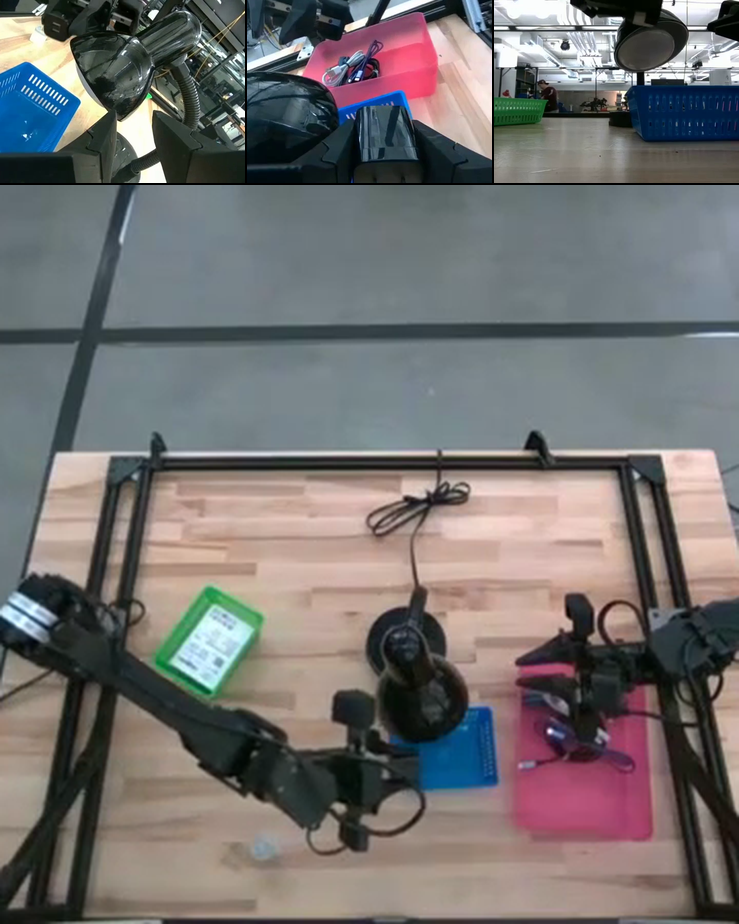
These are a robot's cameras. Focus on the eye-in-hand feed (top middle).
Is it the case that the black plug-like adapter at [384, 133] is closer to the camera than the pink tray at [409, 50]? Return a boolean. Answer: true
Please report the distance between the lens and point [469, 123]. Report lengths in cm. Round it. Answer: 24 cm
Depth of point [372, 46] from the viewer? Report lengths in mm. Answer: 398 mm
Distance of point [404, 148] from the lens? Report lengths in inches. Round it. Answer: 3 in
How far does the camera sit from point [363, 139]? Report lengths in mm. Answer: 78 mm
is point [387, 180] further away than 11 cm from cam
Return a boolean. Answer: false
